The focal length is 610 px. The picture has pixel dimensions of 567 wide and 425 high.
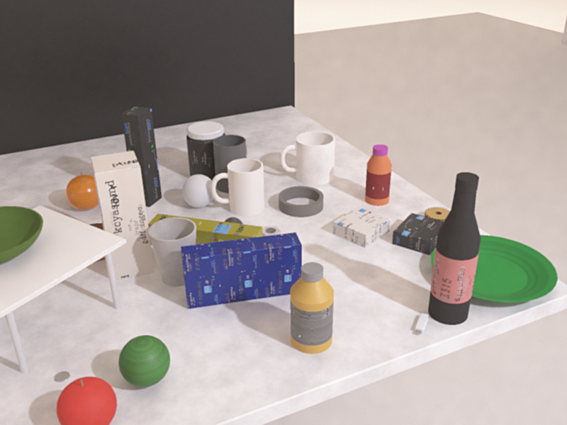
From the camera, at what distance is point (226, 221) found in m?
1.130

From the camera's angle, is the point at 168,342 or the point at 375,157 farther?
the point at 375,157

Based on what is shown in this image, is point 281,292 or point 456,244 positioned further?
point 281,292

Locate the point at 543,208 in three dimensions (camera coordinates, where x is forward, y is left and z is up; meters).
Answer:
(2.688, -1.136, 0.017)

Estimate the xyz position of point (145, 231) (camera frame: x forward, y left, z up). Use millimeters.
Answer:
(1010, 227, -32)

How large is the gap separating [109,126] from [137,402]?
96.7 centimetres

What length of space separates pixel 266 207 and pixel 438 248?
45.7cm

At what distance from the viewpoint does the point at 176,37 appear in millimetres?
1571

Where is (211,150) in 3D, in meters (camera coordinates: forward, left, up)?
(1.319, 0.154, 0.133)

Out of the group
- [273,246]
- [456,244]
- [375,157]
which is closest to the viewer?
[456,244]

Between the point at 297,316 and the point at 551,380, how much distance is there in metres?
1.251

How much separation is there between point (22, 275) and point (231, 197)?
47.4 centimetres

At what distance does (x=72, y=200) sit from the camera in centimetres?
121.6

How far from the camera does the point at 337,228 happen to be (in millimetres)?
1140

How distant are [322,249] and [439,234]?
28.1 cm

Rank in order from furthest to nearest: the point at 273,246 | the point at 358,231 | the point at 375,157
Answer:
the point at 375,157 → the point at 358,231 → the point at 273,246

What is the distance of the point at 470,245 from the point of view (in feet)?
2.797

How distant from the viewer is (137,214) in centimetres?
99.0

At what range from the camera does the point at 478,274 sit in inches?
40.40

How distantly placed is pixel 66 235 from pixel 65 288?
13.1 cm

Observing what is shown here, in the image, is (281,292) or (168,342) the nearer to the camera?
(168,342)

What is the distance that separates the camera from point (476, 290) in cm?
98.6

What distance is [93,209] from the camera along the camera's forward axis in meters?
1.253
